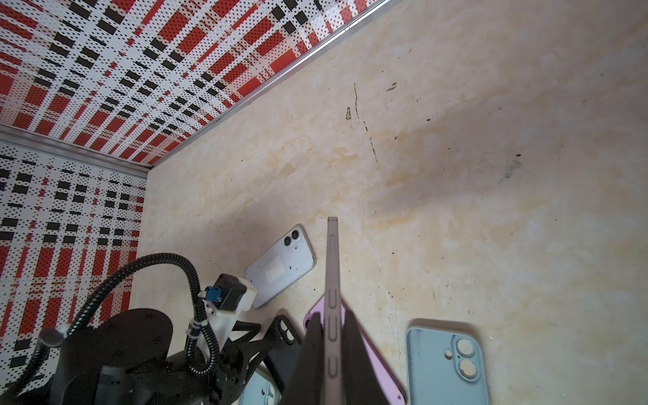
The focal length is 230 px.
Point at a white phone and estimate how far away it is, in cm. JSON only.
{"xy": [287, 262], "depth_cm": 36.9}
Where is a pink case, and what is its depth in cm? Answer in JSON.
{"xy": [392, 391], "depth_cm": 25.8}
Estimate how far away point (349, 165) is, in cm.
35.5
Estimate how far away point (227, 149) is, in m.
0.538
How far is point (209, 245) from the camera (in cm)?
49.8
